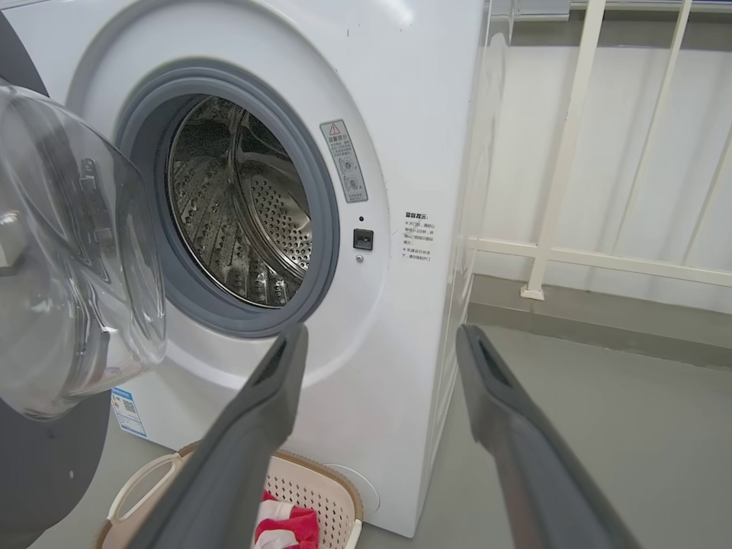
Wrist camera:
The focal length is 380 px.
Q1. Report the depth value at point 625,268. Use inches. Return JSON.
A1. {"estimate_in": 40.6}

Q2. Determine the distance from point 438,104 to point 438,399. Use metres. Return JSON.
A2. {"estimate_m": 0.318}

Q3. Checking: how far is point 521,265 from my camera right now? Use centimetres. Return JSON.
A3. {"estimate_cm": 118.3}

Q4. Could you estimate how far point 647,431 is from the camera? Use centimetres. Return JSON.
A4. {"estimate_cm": 74.9}

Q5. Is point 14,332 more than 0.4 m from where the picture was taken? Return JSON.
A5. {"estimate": false}

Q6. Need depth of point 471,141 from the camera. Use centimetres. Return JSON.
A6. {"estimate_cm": 33.1}

